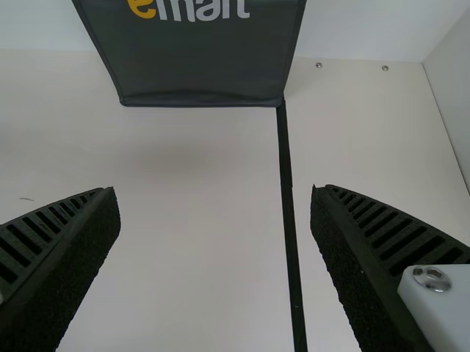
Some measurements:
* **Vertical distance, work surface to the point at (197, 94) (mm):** 34
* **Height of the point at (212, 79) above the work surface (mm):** 72
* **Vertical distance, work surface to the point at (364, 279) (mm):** 358
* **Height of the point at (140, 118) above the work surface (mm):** 0
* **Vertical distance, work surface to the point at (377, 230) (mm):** 349
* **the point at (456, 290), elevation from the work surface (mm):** 371
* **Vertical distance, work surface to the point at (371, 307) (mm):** 358
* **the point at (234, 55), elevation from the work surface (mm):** 122
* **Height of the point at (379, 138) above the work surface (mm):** 0
